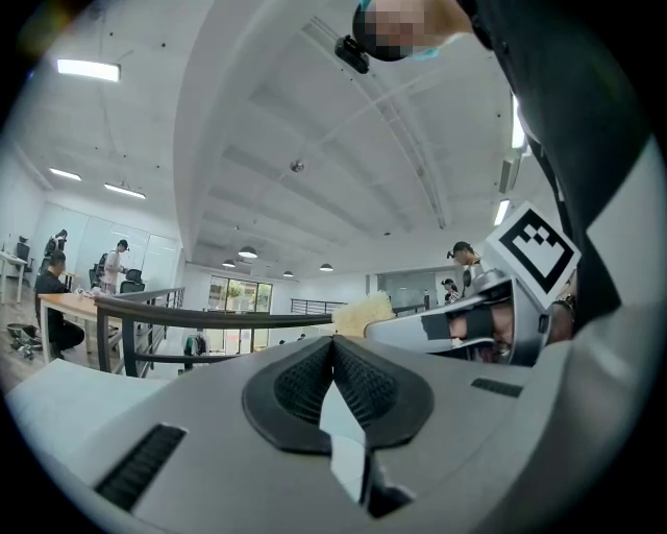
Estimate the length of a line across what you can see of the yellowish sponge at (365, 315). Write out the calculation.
True size ≈ 6.8 cm
Opposite edges: (335, 328), (391, 305)
Size in pixels = √((391 − 335)² + (328 − 305)²) = 61 px
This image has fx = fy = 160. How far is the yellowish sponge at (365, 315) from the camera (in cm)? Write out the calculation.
Distance from the camera = focal length × true size ÷ size in pixels = 160 × 6.8 ÷ 61 = 17.8 cm
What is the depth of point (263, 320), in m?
0.857
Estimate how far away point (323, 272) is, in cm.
635.0
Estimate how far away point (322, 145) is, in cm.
236.9
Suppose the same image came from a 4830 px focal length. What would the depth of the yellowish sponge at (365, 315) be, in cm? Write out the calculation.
Distance from the camera = focal length × true size ÷ size in pixels = 4830 × 6.8 ÷ 61 = 538.4 cm
